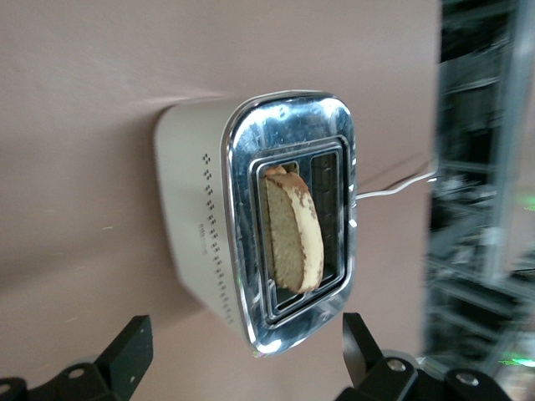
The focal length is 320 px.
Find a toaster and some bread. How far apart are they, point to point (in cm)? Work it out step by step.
Toaster: pixel (200, 225), depth ≈ 30.6 cm
Bread: pixel (294, 238), depth ≈ 25.3 cm
Offset across the image ≈ 8.5 cm
Depth offset = 30.6 − 25.3 = 5.3 cm
Total distance = √(offset across the image² + depth offset²) = √(8.5² + 5.3²) = 10.0 cm
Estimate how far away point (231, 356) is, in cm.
51.9
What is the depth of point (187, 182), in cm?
30.8
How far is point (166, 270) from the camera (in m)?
0.419
